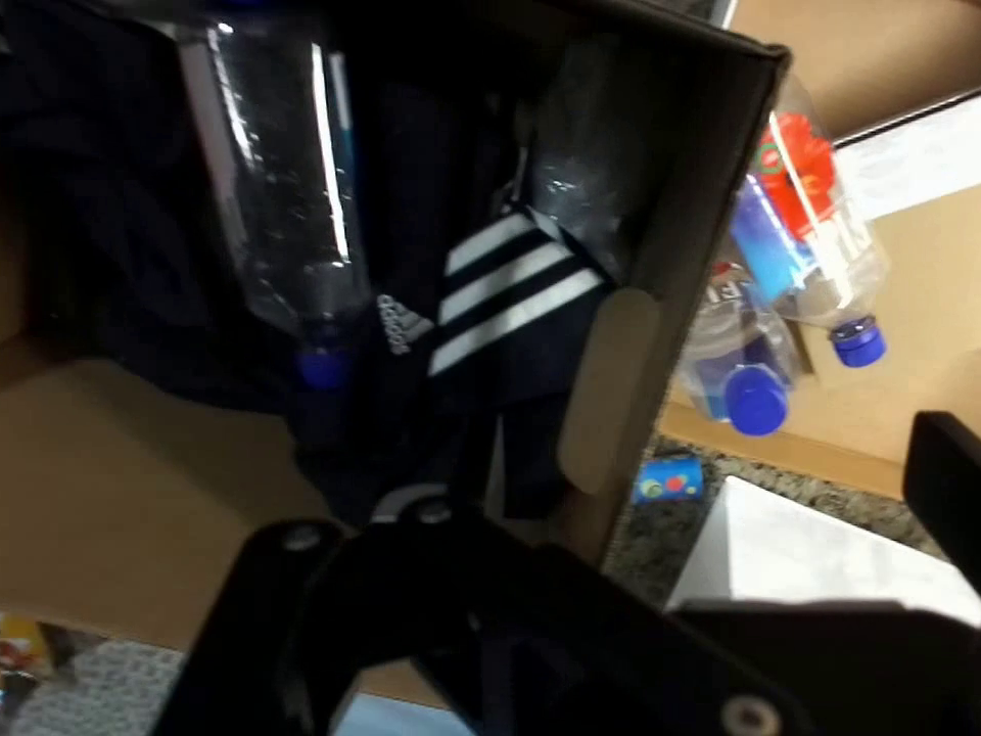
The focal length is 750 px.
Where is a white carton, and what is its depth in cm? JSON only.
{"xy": [804, 556], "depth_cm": 50.6}
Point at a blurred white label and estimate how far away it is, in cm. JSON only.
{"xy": [964, 144], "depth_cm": 44.3}
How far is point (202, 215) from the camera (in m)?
0.39
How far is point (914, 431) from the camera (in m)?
0.16
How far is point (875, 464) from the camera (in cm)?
58.0
